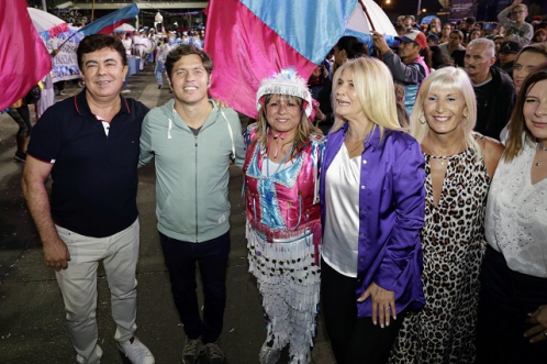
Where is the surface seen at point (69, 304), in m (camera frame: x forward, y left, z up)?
(2.51, 1.40, -0.84)

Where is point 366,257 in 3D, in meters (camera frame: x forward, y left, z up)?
(2.22, -0.51, -0.42)

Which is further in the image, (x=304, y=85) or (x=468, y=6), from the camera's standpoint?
(x=468, y=6)

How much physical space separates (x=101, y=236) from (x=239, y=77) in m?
1.57

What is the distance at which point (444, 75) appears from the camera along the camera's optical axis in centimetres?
230

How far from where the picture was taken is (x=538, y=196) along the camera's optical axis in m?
2.02

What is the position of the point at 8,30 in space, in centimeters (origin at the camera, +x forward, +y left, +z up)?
(264, 202, 116)

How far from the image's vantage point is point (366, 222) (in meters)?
2.18

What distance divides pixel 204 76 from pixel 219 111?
0.85ft

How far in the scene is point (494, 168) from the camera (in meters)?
2.31

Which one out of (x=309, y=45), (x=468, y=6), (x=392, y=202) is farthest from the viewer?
(x=468, y=6)

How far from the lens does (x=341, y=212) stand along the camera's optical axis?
228 cm

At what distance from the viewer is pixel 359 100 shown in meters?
2.22

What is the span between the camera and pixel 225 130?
2.55 meters

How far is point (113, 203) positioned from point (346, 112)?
1597 mm

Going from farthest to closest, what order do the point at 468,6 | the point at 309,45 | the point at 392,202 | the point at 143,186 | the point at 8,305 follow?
the point at 468,6, the point at 143,186, the point at 8,305, the point at 309,45, the point at 392,202

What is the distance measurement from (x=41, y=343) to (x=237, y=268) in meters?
2.00

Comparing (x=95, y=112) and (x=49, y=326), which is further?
(x=49, y=326)

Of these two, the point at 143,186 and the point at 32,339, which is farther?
the point at 143,186

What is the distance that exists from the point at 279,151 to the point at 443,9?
1240 inches

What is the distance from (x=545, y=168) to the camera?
208 cm

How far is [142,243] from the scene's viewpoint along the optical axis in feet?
15.2

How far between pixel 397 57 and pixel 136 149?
3666 millimetres
